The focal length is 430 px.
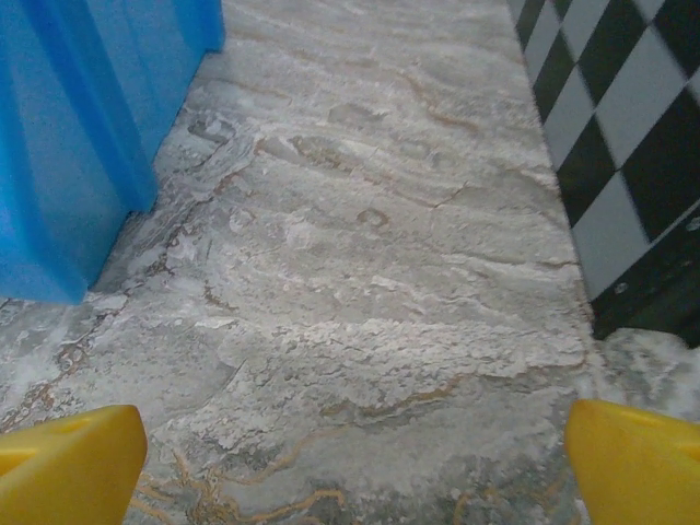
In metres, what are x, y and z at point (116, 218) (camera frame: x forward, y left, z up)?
(0.182, 0.101, 0.019)

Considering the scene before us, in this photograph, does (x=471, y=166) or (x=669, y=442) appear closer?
(x=669, y=442)

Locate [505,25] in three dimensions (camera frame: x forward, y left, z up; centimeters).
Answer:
(32.1, -11.7, 18.0)

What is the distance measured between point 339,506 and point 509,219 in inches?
5.86

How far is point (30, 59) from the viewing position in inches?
4.55

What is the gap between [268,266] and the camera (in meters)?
0.185

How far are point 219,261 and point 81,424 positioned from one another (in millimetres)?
109

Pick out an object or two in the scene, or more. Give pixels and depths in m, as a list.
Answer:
- checkerboard [634, 142]: 0.167 m

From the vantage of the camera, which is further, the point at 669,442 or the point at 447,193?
the point at 447,193

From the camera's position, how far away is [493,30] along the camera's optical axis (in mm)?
316

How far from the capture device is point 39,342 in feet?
0.522

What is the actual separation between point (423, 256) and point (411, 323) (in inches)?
1.37

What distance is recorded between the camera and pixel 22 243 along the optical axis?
0.384ft

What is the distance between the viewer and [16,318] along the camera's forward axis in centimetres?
16.3

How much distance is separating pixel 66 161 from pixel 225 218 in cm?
7.1

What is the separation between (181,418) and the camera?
0.148 metres

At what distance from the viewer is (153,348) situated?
161mm

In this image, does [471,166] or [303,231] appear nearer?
[303,231]
